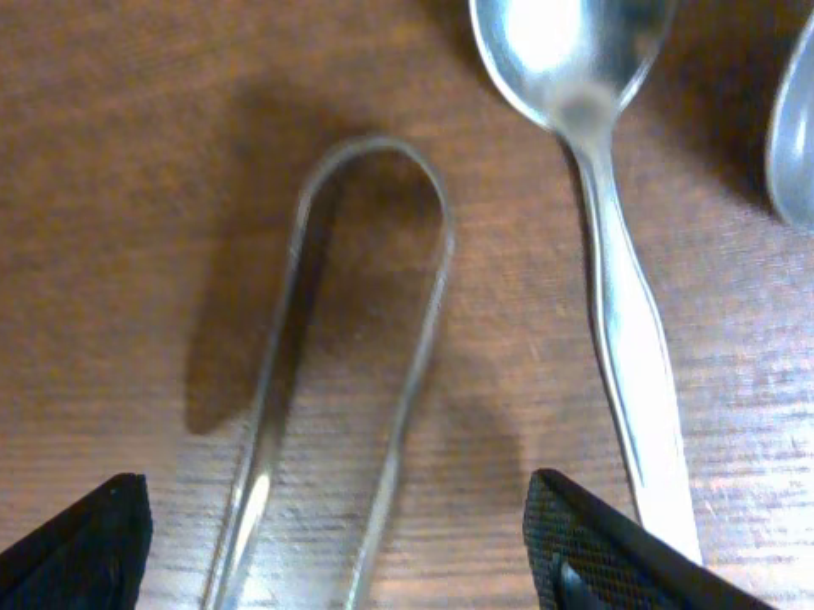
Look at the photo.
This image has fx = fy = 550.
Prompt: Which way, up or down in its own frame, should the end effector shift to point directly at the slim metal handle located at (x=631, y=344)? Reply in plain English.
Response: In gripper coordinates, the vertical direction toward the slim metal handle located at (x=631, y=344) is up.

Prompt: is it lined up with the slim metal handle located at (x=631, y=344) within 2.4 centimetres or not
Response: Nope.

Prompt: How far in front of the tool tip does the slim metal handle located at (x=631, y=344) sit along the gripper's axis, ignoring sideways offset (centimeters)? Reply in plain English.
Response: Counting only the direction the gripper points, the slim metal handle located at (x=631, y=344) is ahead of the jaw tips by 1.2 centimetres.

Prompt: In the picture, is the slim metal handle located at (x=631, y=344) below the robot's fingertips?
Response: Nope.

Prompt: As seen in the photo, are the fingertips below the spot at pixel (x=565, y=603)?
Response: Nope.

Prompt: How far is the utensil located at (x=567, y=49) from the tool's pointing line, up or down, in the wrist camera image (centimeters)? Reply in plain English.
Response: The gripper's vertical error to the utensil located at (x=567, y=49), expressed in its own frame, is 7.1 centimetres up.

